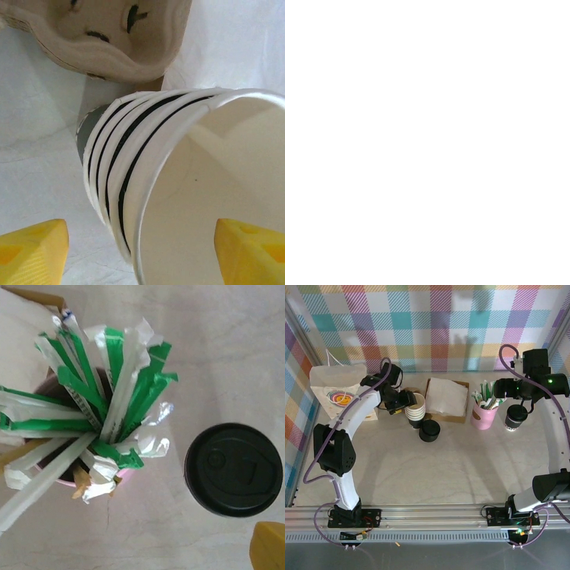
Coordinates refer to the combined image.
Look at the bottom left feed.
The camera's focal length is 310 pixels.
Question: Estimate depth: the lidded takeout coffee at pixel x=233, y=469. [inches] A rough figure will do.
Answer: 11 in from the camera.

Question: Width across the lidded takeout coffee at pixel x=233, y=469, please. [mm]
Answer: Around 87 mm across.

